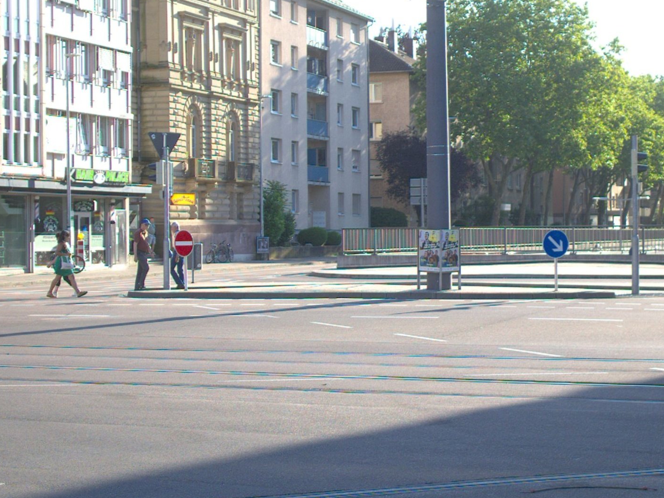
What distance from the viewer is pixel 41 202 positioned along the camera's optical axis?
211 feet

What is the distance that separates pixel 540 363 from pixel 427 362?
1290mm

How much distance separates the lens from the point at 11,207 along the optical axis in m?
63.3

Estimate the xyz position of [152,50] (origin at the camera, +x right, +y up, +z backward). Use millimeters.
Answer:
(-8573, 9419, -77363)

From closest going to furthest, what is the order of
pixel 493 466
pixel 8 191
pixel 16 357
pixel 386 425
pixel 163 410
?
pixel 493 466 < pixel 386 425 < pixel 163 410 < pixel 16 357 < pixel 8 191

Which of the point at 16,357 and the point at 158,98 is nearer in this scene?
the point at 16,357

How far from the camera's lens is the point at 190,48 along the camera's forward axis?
7762 cm

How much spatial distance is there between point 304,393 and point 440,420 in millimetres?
2615

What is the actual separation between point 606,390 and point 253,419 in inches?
166

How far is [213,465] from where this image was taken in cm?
1030

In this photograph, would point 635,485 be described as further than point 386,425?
No

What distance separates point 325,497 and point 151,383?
7133mm

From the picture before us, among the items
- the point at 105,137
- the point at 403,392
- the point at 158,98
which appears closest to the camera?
the point at 403,392

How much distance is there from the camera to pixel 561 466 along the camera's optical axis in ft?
34.2

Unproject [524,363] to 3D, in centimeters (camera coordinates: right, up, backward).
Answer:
(219, -130, -1854)

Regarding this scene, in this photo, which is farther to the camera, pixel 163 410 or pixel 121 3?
pixel 121 3

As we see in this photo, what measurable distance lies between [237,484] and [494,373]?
779 cm

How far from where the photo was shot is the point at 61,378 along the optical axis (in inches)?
662

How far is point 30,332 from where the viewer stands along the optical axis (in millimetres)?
23804

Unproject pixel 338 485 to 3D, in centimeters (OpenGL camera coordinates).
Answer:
(4, -139, -962)

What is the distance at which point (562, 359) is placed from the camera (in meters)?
19.1

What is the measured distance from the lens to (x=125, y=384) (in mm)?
16234

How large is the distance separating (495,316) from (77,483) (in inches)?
697
